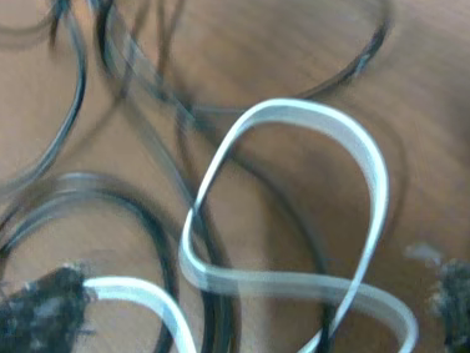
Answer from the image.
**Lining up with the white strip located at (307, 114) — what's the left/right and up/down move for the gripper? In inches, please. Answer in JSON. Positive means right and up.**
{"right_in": 1.1, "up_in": 0.2}

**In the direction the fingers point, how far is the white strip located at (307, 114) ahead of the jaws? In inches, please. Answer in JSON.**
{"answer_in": 5.2}

